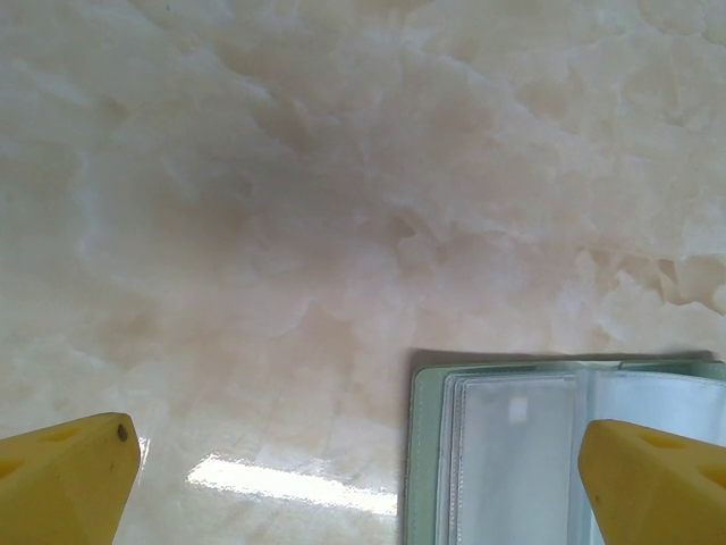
For point (18, 296) and point (486, 116), which is farther from the camera?
Point (486, 116).
Looking at this photo, what's the depth of point (481, 94)?
19 centimeters.
Work out how far point (135, 192) is from the camera's viewpoint.
17 centimeters.
Straight-line distance, point (326, 190) to point (486, 116)?
8 centimeters.
